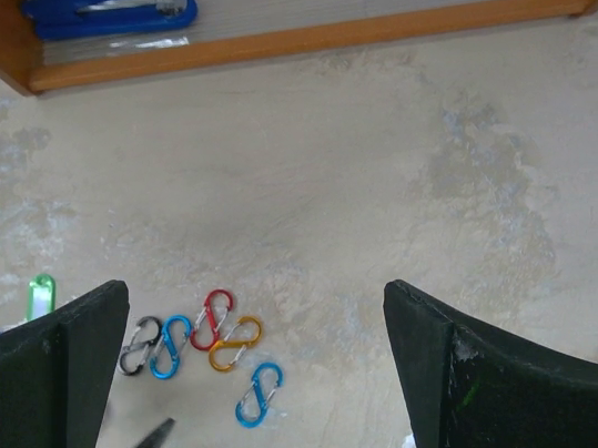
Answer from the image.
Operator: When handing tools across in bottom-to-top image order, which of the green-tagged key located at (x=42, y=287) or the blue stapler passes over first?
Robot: The green-tagged key.
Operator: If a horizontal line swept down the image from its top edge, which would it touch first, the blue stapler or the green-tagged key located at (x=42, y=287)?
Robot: The blue stapler.
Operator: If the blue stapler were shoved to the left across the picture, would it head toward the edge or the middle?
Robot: The edge.
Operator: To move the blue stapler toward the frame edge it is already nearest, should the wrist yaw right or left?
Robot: Right.
